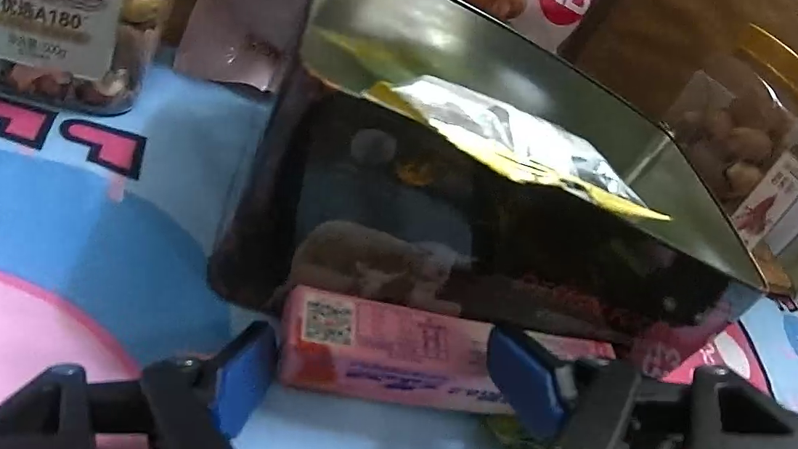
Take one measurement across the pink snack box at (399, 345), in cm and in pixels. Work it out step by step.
Physical span ~ 3.0 cm
Endpoints: (390, 402), (406, 307)
Apparent span = sqrt((406 - 390)**2 + (402 - 307)**2) = 96 px
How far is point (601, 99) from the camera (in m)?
0.262
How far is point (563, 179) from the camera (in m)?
0.143
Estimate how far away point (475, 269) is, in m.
0.155
